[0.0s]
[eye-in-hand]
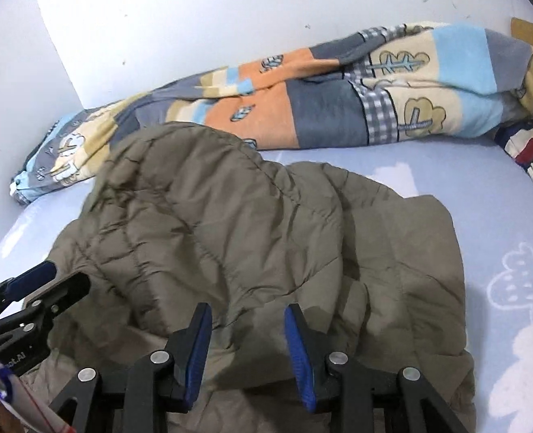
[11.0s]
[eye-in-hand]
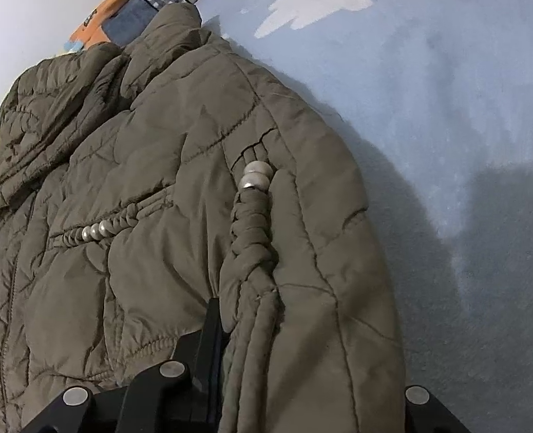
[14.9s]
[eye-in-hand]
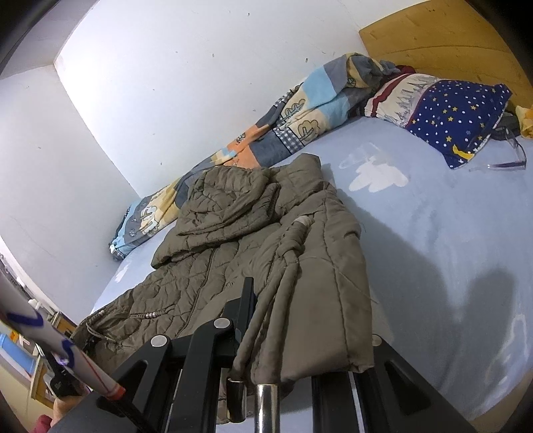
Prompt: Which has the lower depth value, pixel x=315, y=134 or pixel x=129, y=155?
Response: Pixel x=315, y=134

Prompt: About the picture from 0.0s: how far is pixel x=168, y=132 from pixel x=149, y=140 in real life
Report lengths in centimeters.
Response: About 1.8 cm

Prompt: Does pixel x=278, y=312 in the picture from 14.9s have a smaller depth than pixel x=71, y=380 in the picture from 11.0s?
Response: Yes

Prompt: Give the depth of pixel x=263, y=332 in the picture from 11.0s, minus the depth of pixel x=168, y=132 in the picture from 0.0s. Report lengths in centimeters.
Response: -12.2 cm

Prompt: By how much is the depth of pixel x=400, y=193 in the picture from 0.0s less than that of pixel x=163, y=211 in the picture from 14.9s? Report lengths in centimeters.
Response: 60.5 cm

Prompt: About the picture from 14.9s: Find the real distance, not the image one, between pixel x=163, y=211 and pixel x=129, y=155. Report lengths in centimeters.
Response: About 76.8 cm

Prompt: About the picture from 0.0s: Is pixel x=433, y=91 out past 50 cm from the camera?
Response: No

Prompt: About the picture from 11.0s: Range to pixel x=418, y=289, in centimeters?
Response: About 10.5 cm

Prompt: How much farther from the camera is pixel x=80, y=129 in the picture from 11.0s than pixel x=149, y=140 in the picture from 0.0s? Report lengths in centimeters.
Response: 8.0 cm

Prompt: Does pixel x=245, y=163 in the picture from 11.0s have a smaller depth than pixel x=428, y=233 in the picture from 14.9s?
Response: Yes

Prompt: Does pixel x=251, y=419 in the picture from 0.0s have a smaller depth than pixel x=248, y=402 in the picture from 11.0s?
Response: No

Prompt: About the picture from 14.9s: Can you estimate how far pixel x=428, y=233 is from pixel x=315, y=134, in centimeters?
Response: About 59.5 cm

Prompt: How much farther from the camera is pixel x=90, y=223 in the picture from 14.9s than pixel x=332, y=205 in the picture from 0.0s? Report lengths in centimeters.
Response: 76.0 cm

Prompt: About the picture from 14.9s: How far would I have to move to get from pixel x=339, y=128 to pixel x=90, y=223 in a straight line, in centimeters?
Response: About 143.5 cm

